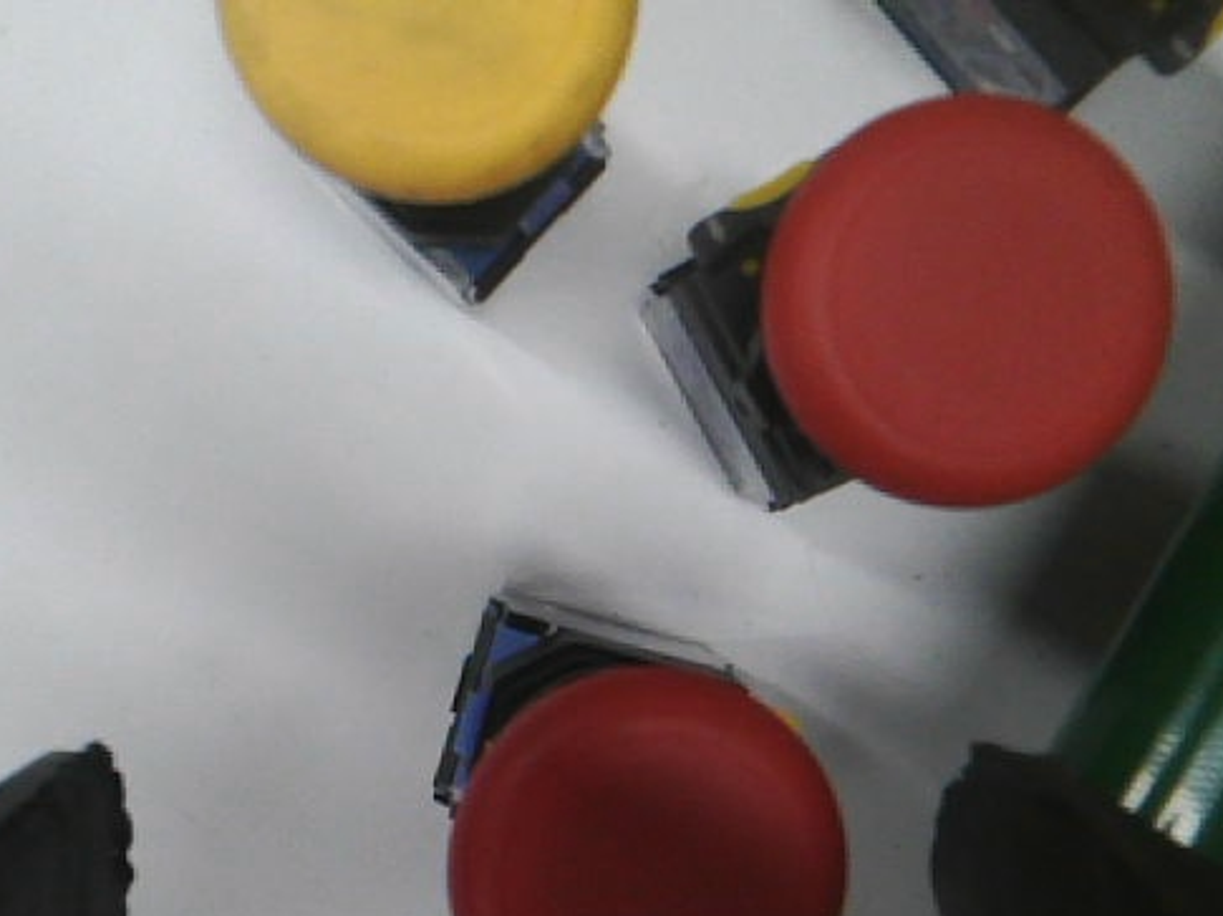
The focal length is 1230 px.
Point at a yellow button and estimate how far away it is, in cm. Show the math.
Pixel: (422, 99)
Edges: (258, 102), (603, 102)
Span in pixels = 603 - 258 = 345 px
Actual span ≈ 3.1 cm
Depth = focal length × actual span / span in pixels = 1230 × 3.1 / 345 = 11.1 cm
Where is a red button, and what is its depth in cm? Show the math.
Pixel: (967, 288)
Edges: (765, 300), (1171, 300)
Span in pixels = 1171 - 765 = 406 px
Actual span ≈ 3.7 cm
Depth = focal length × actual span / span in pixels = 1230 × 3.7 / 406 = 11.2 cm
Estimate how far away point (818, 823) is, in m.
0.117
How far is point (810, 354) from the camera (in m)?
0.114
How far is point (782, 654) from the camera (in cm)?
19.3
